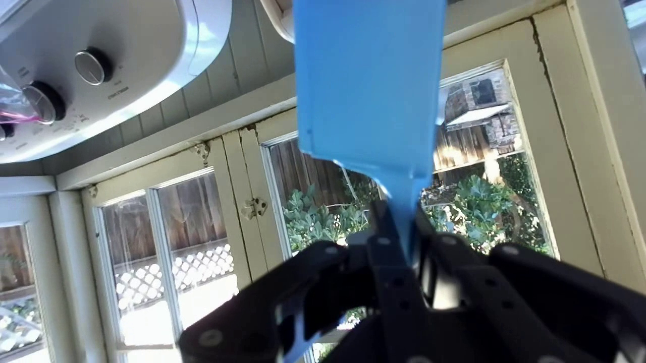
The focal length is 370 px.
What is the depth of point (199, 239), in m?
0.948
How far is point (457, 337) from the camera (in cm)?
8.6
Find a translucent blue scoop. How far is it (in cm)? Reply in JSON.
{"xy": [368, 85], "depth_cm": 14.3}
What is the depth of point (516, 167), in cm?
60.9
